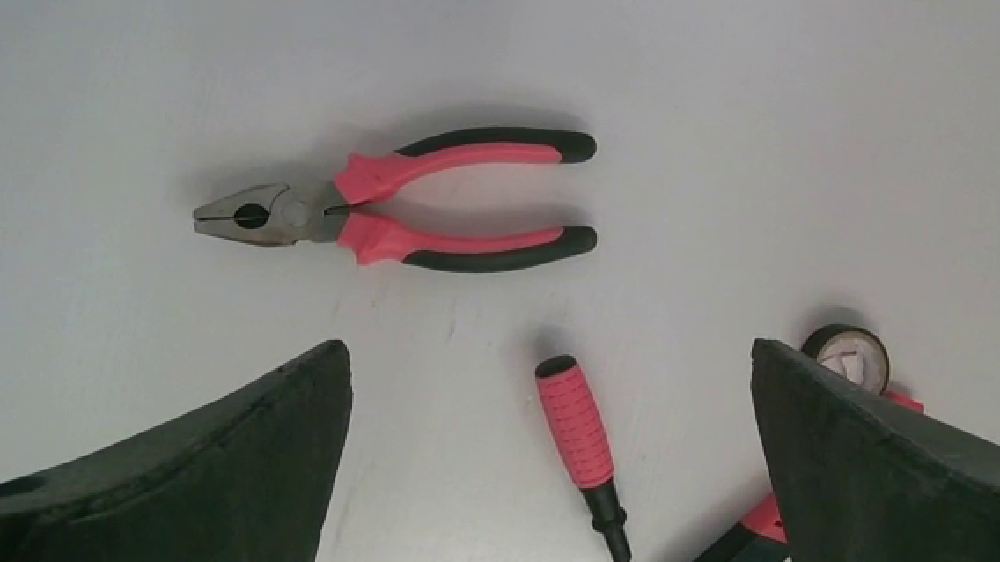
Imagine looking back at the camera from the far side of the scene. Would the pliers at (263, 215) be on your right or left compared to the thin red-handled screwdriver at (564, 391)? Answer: right
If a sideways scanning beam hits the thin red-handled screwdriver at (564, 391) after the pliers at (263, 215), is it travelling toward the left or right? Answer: right
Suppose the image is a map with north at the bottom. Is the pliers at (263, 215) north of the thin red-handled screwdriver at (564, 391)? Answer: no
